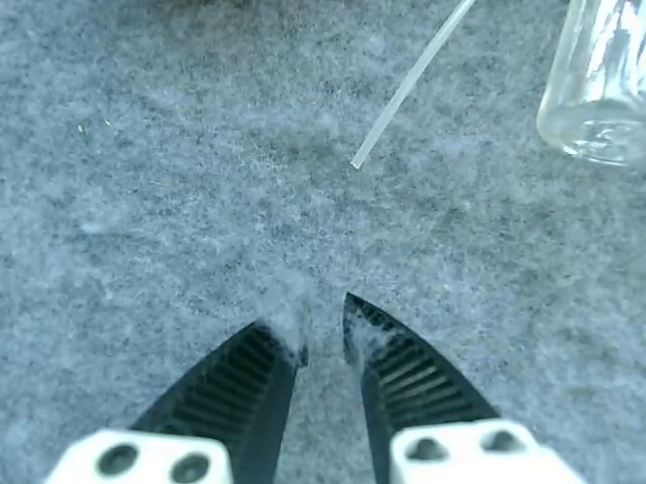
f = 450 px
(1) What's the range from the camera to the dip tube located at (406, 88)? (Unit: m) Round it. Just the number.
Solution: 0.13
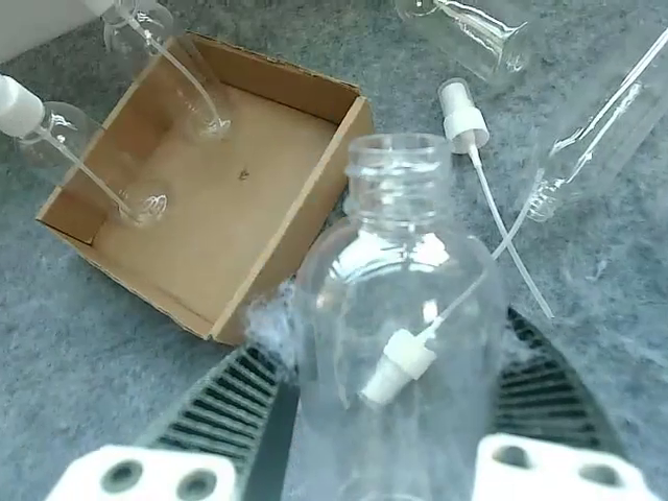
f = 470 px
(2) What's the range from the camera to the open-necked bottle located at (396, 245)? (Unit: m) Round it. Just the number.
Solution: 0.10
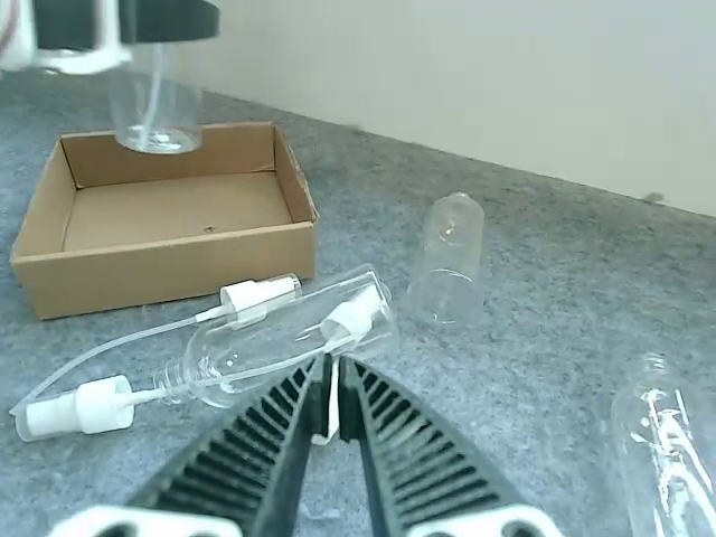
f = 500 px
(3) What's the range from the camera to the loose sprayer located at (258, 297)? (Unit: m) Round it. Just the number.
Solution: 0.27
